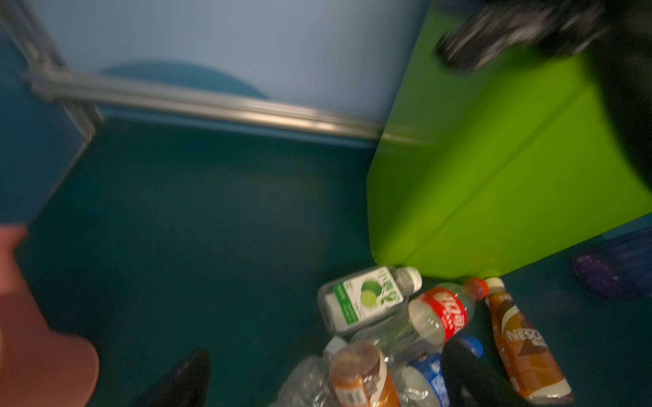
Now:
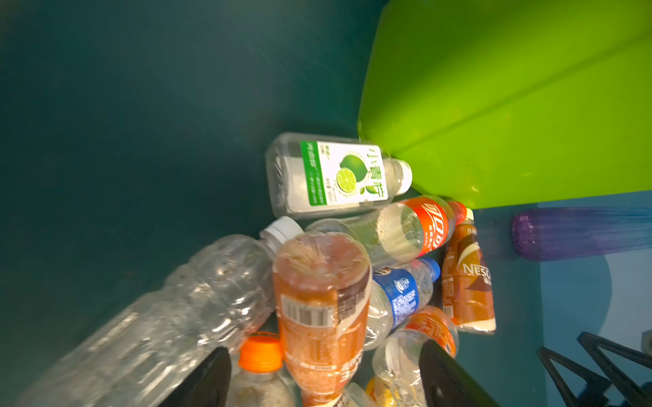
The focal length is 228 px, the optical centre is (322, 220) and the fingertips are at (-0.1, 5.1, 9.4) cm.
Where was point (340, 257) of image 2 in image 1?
[366, 356]
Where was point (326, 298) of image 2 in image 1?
[356, 383]
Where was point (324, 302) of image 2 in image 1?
[356, 386]
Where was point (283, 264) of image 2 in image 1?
[334, 369]
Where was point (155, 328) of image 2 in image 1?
out of view
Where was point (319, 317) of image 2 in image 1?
[357, 397]
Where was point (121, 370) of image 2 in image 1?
out of view
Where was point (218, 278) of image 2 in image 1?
[303, 389]
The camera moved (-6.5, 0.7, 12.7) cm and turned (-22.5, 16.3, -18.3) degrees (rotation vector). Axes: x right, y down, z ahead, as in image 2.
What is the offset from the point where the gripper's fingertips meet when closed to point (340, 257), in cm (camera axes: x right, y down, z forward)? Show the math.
In image 1: (366, 356)
Lens distortion: small
Corrected for the turn = (366, 356) rotated by (22.5, -16.3, 18.3) degrees = (273, 251)
Shift in x = 273 - 340 = -67 px
Pixels from centre = 273 - 322 = -49 px
Depth = (focal length · move right - pixels from centre · move ahead) / shift = (228 · (-6.5) - (-49) · 12.7) / (-67) = (-1482 - (-622.3)) / (-67) = -859.7 / (-67) = 12.8 cm
Right of the camera ≈ 1.0 cm
Down from the camera ≈ 1.9 cm
Offset = (right, down, depth) - fingertips = (1.0, 1.9, 12.8) - (-0.1, 5.1, 9.4) = (1.1, -3.2, 3.4) cm
Between the fingers? no
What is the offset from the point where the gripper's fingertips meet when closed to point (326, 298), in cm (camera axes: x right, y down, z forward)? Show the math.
In image 1: (356, 383)
Lens distortion: small, but non-square pixels can throw off triangulation
Depth by eye ≈ 11.1 cm
Right of the camera ≈ 0.2 cm
Down from the camera ≈ 3.5 cm
Offset = (right, down, depth) - fingertips = (0.2, 3.5, 11.1) - (-0.1, 5.1, 9.4) = (0.3, -1.6, 1.7) cm
Between the fingers? no
